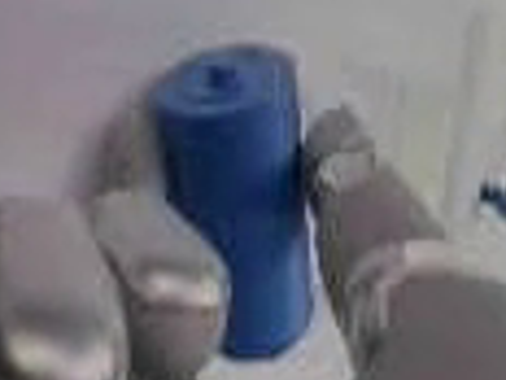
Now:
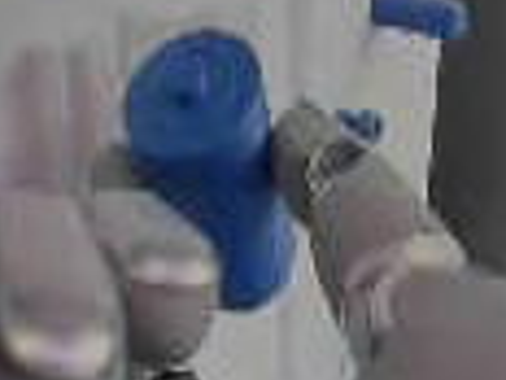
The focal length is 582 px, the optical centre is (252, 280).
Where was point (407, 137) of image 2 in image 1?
out of view
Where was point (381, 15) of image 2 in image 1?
out of view
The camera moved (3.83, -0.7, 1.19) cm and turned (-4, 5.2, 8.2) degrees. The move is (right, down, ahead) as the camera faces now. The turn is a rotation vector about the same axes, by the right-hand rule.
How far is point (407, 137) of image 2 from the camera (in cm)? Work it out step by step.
Match in image 1: out of view, so can't triangulate
Depth by eye ≈ 33.6 cm
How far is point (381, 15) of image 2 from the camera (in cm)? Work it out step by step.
Match in image 1: out of view, so can't triangulate
Depth by eye ≈ 25.0 cm
